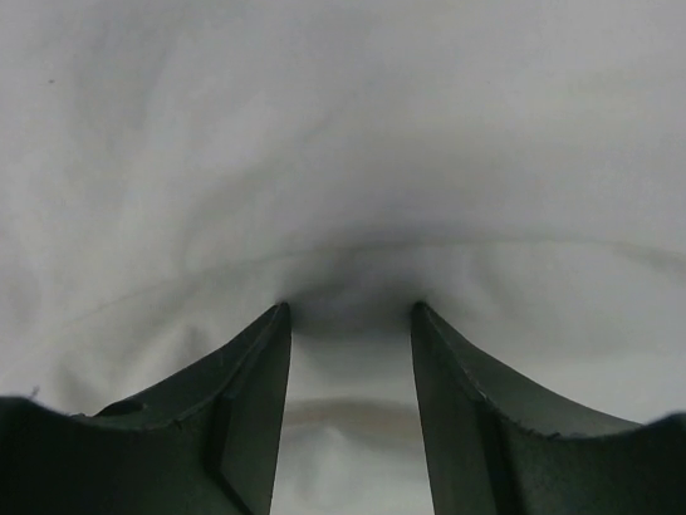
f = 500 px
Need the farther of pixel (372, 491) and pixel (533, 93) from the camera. pixel (372, 491)
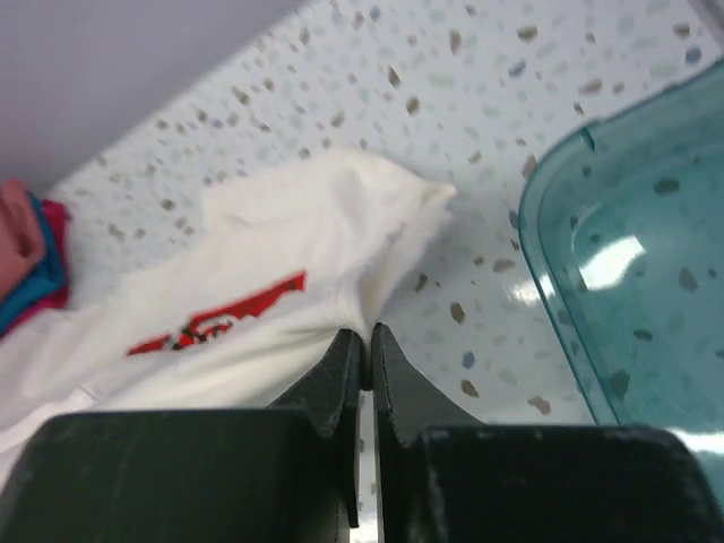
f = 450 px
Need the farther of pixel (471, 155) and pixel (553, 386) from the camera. pixel (471, 155)
